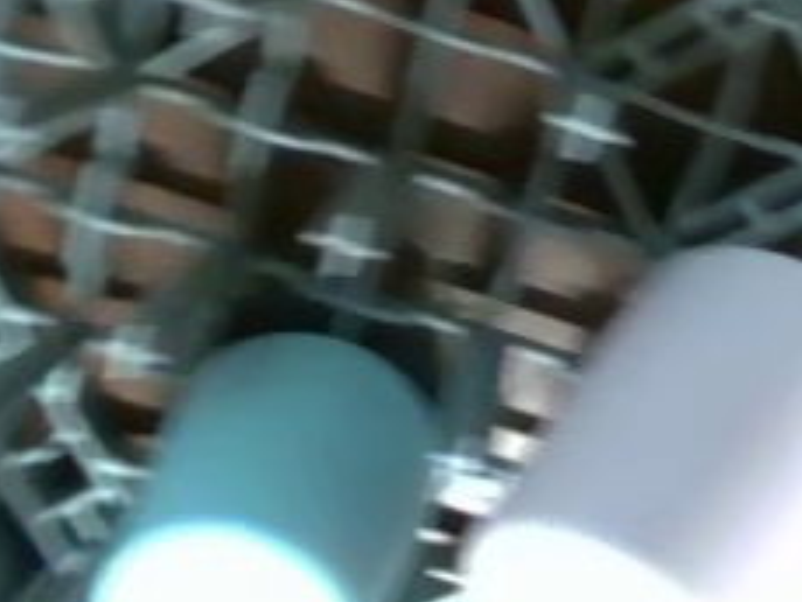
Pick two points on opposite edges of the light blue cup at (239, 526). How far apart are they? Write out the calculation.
Real span ≈ 6.0 cm
Edge pixels: (149, 486), (395, 596)
Apparent span = sqrt((395 - 149)^2 + (596 - 486)^2) = 269 px
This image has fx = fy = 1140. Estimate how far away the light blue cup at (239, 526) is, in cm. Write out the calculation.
Distance = focal length * real span / apparent span = 1140 * 6.0 / 269 = 25.4 cm
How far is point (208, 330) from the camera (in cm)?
32.1
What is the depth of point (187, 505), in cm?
24.0
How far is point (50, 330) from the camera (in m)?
0.327
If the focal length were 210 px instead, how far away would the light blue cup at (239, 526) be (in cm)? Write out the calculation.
Distance = focal length * real span / apparent span = 210 * 6.0 / 269 = 4.7 cm
